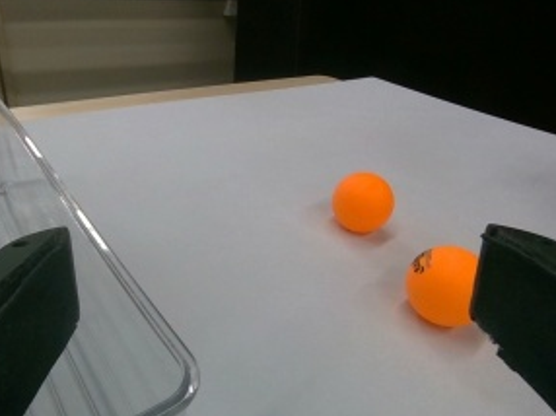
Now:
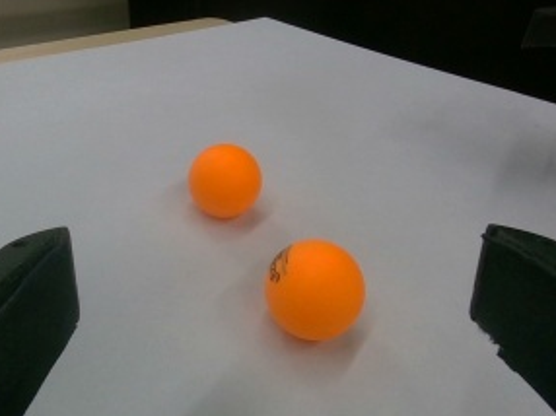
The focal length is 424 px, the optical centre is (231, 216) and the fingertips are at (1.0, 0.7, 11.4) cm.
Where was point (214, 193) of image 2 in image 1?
[355, 210]
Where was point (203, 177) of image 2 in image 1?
[346, 197]
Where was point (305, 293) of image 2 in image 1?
[446, 282]
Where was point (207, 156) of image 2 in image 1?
[350, 180]
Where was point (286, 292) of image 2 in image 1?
[427, 282]
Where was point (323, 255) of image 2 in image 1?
[460, 256]
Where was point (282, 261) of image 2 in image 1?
[426, 258]
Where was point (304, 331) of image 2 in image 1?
[439, 318]
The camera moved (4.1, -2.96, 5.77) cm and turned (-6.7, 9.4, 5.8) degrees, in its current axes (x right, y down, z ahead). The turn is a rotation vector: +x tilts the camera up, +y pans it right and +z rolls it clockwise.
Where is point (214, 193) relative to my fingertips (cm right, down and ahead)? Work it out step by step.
Same point in image 1: (355, 210)
Lens distortion: small
Corrected for the turn = (355, 210) rotated by (6.7, -9.4, -5.8) degrees = (280, 152)
Shift in x = 280 - 214 = 66 px
Pixels from centre = 280 - 231 = 49 px
Depth = (focal length * move right - pixels from centre * move ahead) / shift = (424 * 4.1 - 49 * 5.77) / 66 = (1738.4 - 282.73) / 66 = 1455.67 / 66 = 22.1 cm
Right of the camera = (x - centre x) * depth / focal length = (214 - 231) * 22.1 / 424 = -0.9 cm
Down from the camera = (y - centre y) * depth / focal length = (193 - 216) * 22.1 / 424 = -1.2 cm
Offset = (right, down, depth) - fingertips = (-0.9, -1.2, 22.1) - (1.0, 0.7, 11.4) = (-1.9, -1.9, 10.7) cm
Between the fingers? no
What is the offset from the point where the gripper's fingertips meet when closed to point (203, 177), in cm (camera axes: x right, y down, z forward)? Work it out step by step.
Same point in image 1: (346, 197)
Lens distortion: small
Corrected for the turn = (346, 197) rotated by (6.7, -9.4, -5.8) degrees = (270, 140)
Shift in x = 270 - 203 = 67 px
Pixels from centre = 270 - 231 = 39 px
Depth = (focal length * move right - pixels from centre * move ahead) / shift = (424 * 4.1 - 39 * 5.77) / 67 = (1738.4 - 225.03) / 67 = 1513.37 / 67 = 22.6 cm
Right of the camera = (x - centre x) * depth / focal length = (203 - 231) * 22.6 / 424 = -1.5 cm
Down from the camera = (y - centre y) * depth / focal length = (177 - 216) * 22.6 / 424 = -2.1 cm
Offset = (right, down, depth) - fingertips = (-1.5, -2.1, 22.6) - (1.0, 0.7, 11.4) = (-2.5, -2.8, 11.2) cm
Between the fingers? no
